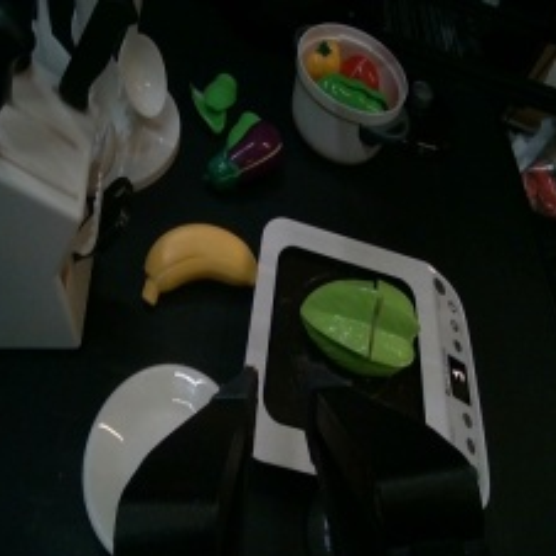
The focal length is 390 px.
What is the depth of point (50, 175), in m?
0.185
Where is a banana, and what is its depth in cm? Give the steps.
Position in the image: (202, 254)
Endpoints: (146, 268), (248, 250)
Apparent size = sqrt((248 - 146)**2 + (268 - 250)**2) = 104 px
Actual size ~ 7.7 cm
Distance from the camera = focal length * actual size / apparent size = 390 * 7.7 / 104 = 28.9 cm
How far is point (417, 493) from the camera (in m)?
0.072
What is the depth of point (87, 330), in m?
0.270
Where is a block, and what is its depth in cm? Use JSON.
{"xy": [25, 188], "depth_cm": 17.7}
